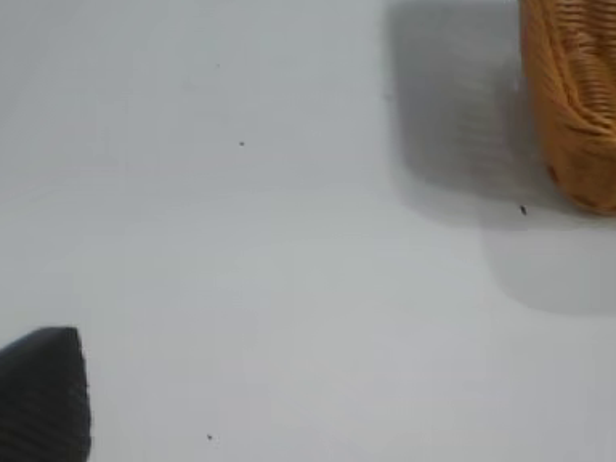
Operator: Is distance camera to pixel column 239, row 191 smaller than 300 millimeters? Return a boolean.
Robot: false
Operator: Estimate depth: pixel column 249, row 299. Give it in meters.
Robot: I'd say 0.429 meters.
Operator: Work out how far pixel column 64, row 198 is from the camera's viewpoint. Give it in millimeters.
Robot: Maybe 469 millimeters.
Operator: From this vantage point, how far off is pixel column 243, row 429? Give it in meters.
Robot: Its depth is about 0.386 meters.
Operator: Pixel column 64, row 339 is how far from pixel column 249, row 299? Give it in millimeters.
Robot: Around 311 millimeters.
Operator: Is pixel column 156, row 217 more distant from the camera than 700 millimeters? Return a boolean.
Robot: false
